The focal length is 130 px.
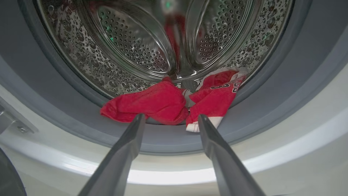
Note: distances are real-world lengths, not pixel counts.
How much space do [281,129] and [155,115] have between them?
184 millimetres

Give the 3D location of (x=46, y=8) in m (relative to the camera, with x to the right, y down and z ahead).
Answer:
(-0.164, -0.128, 0.155)

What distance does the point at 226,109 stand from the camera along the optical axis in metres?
0.176

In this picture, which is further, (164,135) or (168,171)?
(168,171)

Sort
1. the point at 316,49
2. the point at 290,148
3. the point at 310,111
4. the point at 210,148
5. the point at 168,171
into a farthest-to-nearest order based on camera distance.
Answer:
the point at 168,171 → the point at 290,148 → the point at 310,111 → the point at 316,49 → the point at 210,148

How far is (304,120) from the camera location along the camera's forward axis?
0.167 metres

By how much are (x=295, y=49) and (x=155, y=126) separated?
0.190 meters

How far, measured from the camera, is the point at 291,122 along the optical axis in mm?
175

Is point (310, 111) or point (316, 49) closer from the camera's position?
point (316, 49)

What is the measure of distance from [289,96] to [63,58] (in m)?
0.294

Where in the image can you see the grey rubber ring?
(271, 98)

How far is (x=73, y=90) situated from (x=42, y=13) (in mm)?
104

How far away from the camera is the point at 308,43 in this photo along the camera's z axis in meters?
0.109

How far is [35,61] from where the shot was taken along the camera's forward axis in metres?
0.141

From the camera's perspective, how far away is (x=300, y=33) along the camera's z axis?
0.113 meters

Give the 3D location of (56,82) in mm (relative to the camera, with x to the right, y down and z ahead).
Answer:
(-151, -32, 163)

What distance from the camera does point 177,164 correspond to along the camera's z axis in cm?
24.2

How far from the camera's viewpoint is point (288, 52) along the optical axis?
12.8 centimetres
